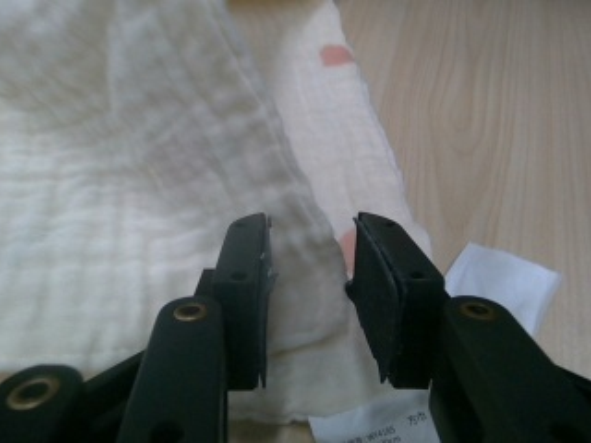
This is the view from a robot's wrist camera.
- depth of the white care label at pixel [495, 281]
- about 5.4 in
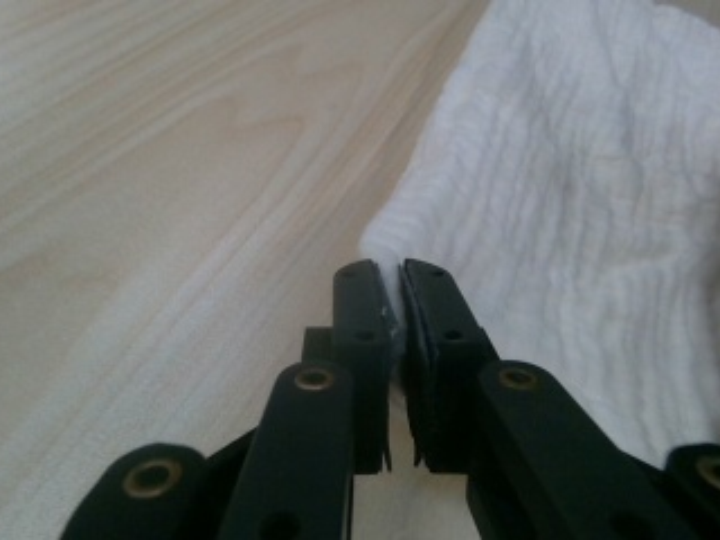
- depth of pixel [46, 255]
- about 4.7 in
